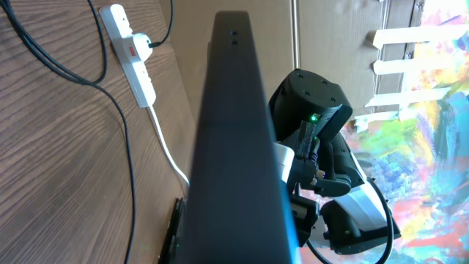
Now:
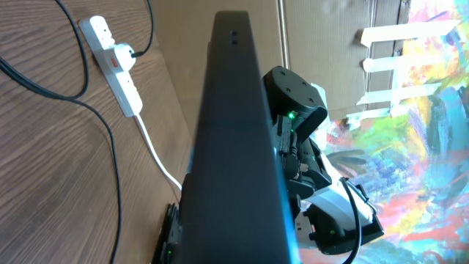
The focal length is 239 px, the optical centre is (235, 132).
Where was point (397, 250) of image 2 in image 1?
[399, 256]
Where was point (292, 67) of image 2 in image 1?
[302, 66]
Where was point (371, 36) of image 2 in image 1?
[383, 38]
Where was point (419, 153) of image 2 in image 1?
[426, 158]
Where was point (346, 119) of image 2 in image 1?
[354, 121]
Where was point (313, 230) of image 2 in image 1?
[326, 230]
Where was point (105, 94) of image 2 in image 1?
[122, 82]
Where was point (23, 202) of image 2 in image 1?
[45, 182]
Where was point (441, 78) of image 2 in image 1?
[451, 82]
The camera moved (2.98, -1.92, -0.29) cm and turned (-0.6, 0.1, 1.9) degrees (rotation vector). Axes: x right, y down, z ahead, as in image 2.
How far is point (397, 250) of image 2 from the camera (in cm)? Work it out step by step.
In image 1: (399, 256)
Lens distortion: small
With the camera's turn undone = (399, 256) rotated by (0.6, -0.1, -1.9) degrees = (401, 247)
Parallax in x = 401 - 397 = 4 px, too small to triangulate
Depth by eye ~ 157.4 cm
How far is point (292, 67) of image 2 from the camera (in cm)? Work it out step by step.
In image 1: (302, 66)
Lens distortion: small
With the camera's turn undone = (302, 66) rotated by (0.6, -0.1, -1.9) degrees = (299, 61)
Parallax in x = 299 - 292 = 7 px, too small to triangulate
Depth by eye ~ 90.0 cm
